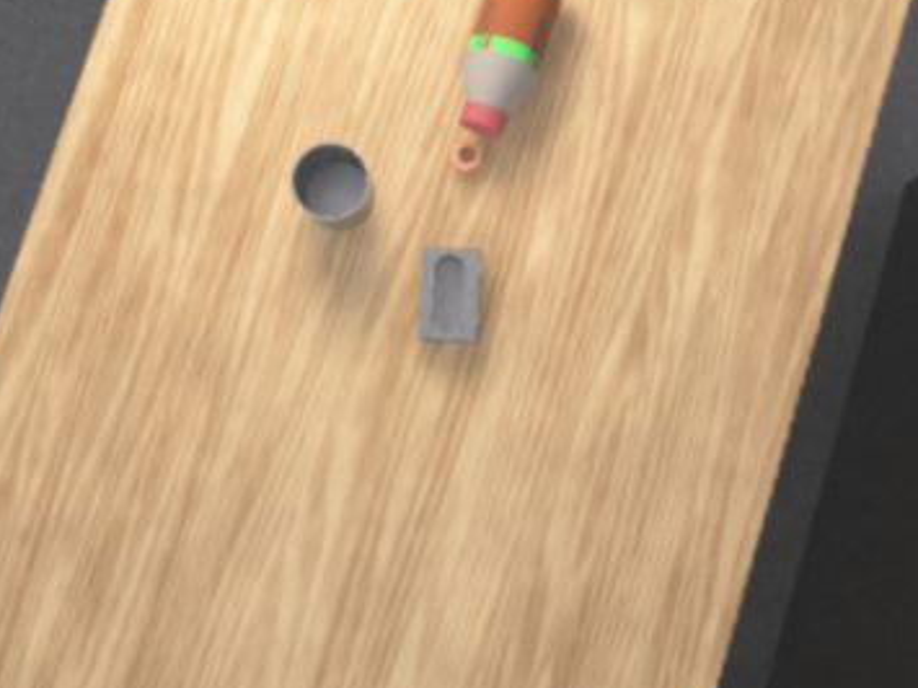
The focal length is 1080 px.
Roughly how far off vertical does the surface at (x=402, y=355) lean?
90 deg
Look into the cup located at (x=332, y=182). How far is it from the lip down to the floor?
0.049 meters
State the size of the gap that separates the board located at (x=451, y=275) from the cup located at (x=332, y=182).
0.043 meters
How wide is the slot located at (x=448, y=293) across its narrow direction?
0.019 meters
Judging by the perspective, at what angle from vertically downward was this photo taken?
4 deg
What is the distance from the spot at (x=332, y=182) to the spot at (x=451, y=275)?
0.102 meters
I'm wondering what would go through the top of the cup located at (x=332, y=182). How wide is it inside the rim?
0.047 meters
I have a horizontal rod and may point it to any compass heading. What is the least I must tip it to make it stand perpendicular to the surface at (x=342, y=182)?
89 deg
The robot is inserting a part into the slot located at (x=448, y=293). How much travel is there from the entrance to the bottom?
0.018 meters
